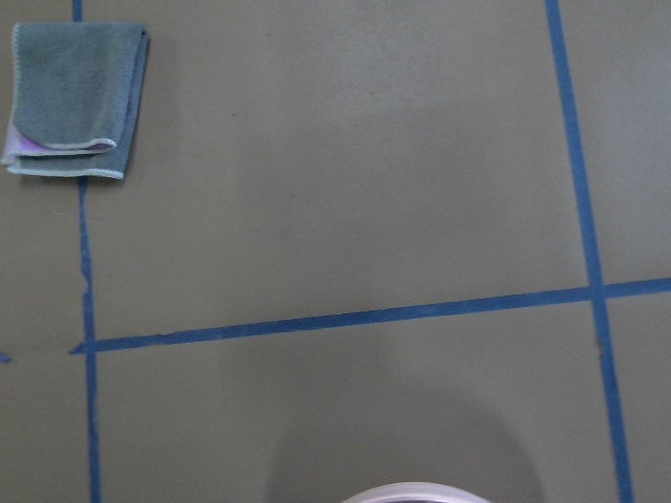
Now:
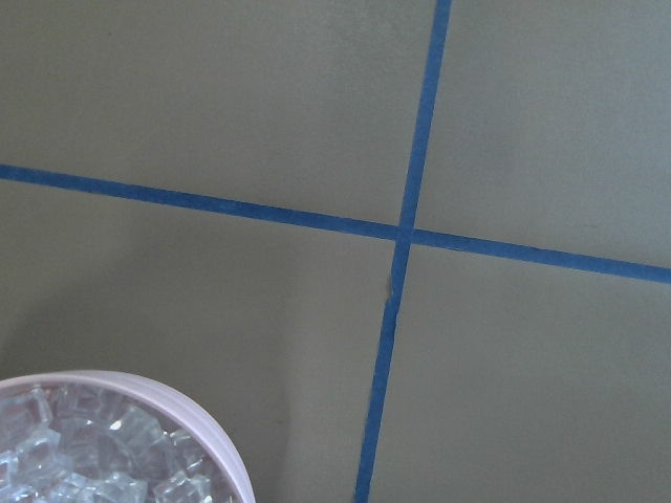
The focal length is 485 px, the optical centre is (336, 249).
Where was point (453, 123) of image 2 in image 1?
[607, 184]
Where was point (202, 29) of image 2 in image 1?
[367, 170]
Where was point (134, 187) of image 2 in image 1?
[345, 314]
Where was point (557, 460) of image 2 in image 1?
out of view
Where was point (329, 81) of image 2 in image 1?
[486, 180]
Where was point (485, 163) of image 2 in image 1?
[649, 210]
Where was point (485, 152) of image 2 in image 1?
[645, 200]
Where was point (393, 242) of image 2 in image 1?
[587, 302]
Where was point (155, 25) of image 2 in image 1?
[327, 178]
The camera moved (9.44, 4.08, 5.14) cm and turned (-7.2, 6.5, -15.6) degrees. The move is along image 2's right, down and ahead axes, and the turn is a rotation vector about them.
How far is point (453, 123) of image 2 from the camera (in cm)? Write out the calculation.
In image 1: (607, 184)
Lens distortion: small
Without the rotation = (607, 184) rotated by (7.2, -6.5, 15.6) degrees = (558, 193)
Shift in x = 558 - 453 = 105 px
Pixels from centre = 558 - 336 = 222 px
Depth = (focal length * move right - pixels from centre * move ahead) / shift = (485 * 9.44 - 222 * 5.14) / 105 = (4578.4 - 1141.08) / 105 = 3437.32 / 105 = 32.7 cm
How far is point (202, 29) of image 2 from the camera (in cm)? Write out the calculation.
In image 1: (367, 170)
Lens distortion: small
Without the rotation = (367, 170) rotated by (7.2, -6.5, 15.6) degrees = (342, 111)
Shift in x = 342 - 202 = 140 px
Pixels from centre = 342 - 336 = 6 px
Depth = (focal length * move right - pixels from centre * move ahead) / shift = (485 * 9.44 - 6 * 5.14) / 140 = (4578.4 - 30.84) / 140 = 4547.56 / 140 = 32.5 cm
